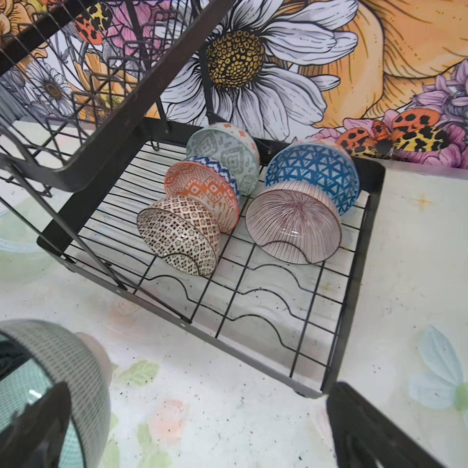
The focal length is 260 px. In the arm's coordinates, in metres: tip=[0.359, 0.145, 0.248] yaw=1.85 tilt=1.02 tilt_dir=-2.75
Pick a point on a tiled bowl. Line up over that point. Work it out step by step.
Tiled bowl: pixel (294, 226)
Where the gripper would land: (234, 411)
Offset right in the image ≈ 0.098 m
Offset up in the image ≈ 0.205 m
Image right, in the arm's axes = (cos(yaw), sin(yaw)) = (cos(1.85), sin(1.85)) = (-0.276, 0.961)
Image up, in the arm's axes = (-sin(yaw), cos(yaw)) = (-0.961, -0.276)
Move = offset right × image right + offset up × image up = 0.098 × (-0.276, 0.961) + 0.205 × (-0.961, -0.276) = (-0.224, 0.038) m
Goal = tip + move = (0.359, 0.145) + (-0.224, 0.038) = (0.135, 0.183) m
Distance to move = √((-0.224)² + 0.038²) = 0.227 m
Already lined up (within 0.02 m)? 0.227 ≥ 0.02, so no
